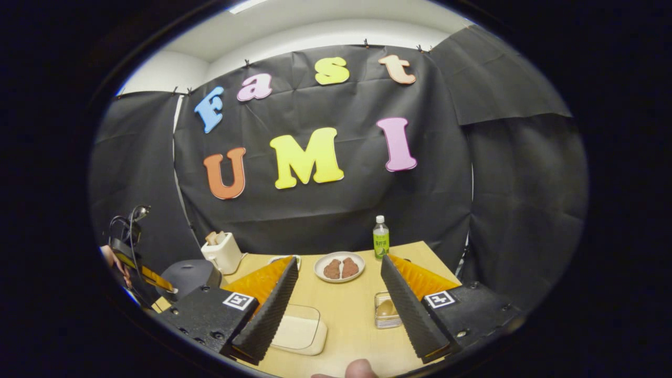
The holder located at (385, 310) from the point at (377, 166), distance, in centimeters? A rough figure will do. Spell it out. Sixty-nine centimetres.
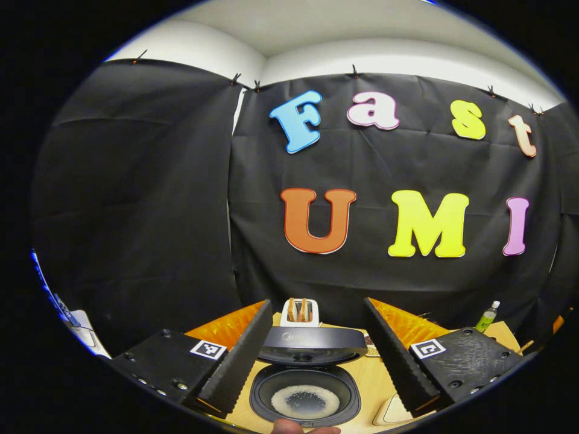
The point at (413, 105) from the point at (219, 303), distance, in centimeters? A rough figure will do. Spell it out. One hundred thirty-six centimetres.
